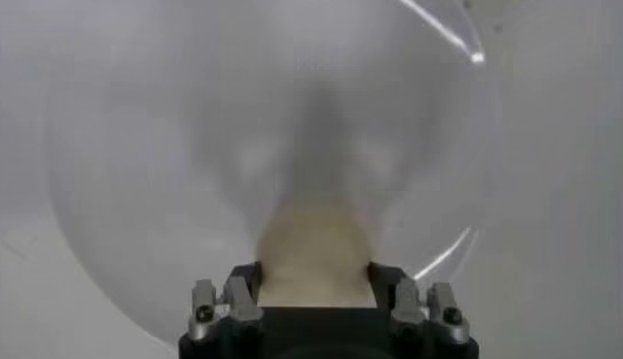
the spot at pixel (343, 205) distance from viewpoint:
28.6cm.
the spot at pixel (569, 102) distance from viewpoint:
31.8cm.
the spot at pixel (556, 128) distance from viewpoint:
31.8cm.
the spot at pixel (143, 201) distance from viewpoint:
26.4cm.
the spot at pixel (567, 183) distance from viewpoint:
32.5cm.
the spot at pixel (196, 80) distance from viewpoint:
26.8cm.
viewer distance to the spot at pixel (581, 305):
33.9cm.
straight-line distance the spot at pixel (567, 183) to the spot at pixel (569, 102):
6.7cm.
